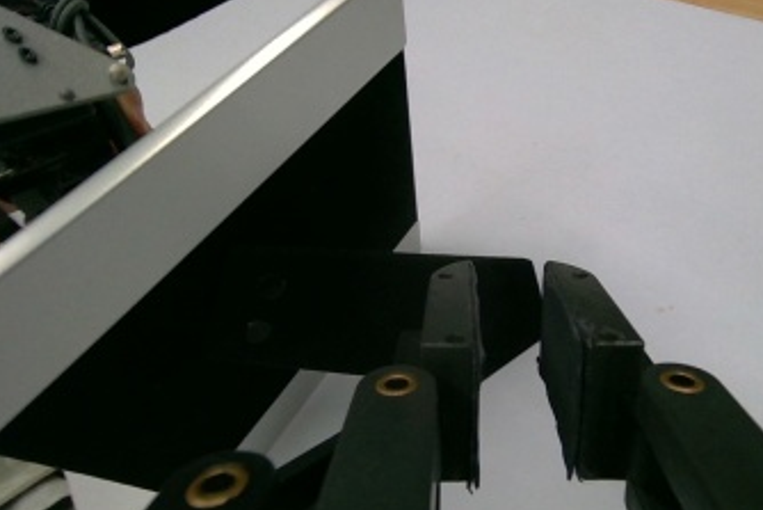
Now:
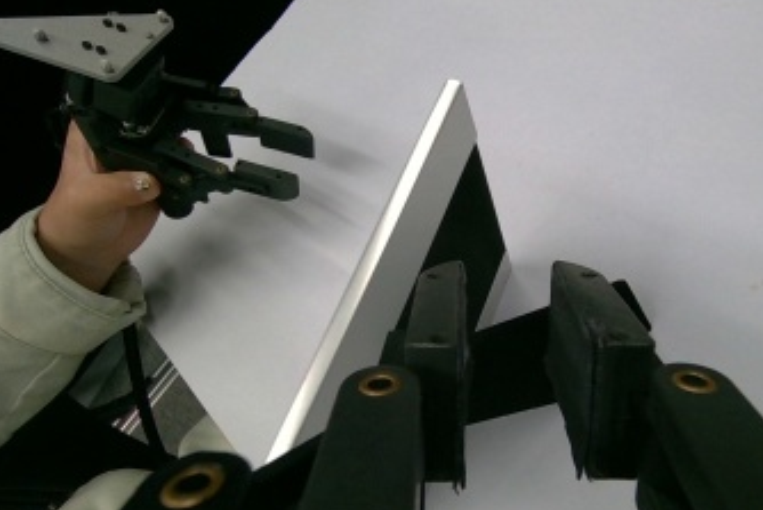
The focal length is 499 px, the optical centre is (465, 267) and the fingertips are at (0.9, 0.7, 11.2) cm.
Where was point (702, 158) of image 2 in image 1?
[633, 184]
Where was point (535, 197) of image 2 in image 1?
[462, 189]
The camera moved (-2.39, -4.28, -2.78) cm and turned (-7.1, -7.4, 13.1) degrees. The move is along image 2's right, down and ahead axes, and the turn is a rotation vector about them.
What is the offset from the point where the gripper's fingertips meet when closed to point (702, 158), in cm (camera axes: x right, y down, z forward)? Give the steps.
Same point in image 1: (633, 184)
Lens distortion: small
Corrected for the turn = (633, 184) rotated by (7.1, 7.4, -13.1) degrees = (682, 66)
Shift in y = 66 - 158 = -92 px
Pixels from centre = 66 - 267 = -201 px
Depth = (focal length × move down - pixels from centre × move ahead) / shift = (499 × (-4.28) - (-201) × (-2.78)) / (-92) = (-2135.72 - 558.78) / (-92) = -2694.5 / (-92) = 29.3 cm
Right of the camera ≈ 14.1 cm
Down from the camera ≈ -6.4 cm
From the fingertips = (right, down, depth) - fingertips = (14.1, -6.4, 29.3) - (0.9, 0.7, 11.2) = (13.2, -7.1, 18.1) cm
Between the fingers? no
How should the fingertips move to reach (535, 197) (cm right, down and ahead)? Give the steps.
Same point in image 1: (462, 189)
Lens distortion: small
Corrected for the turn = (462, 189) rotated by (7.1, 7.4, -13.1) degrees = (502, 119)
Shift in y = 119 - 197 = -78 px
Pixels from centre = 119 - 267 = -148 px
Depth = (focal length × move down - pixels from centre × move ahead) / shift = (499 × (-4.28) - (-148) × (-2.78)) / (-78) = (-2135.72 - 411.44) / (-78) = -2547.16 / (-78) = 32.7 cm
Right of the camera = (x - centre x) × depth / focal length = (535 - 465) × 32.7 / 499 = 4.6 cm
Down from the camera = (y - centre y) × depth / focal length = (197 - 267) × 32.7 / 499 = -4.6 cm
From the fingertips = (right, down, depth) - fingertips = (4.6, -4.6, 32.7) - (0.9, 0.7, 11.2) = (3.7, -5.3, 21.5) cm
Between the fingers? no
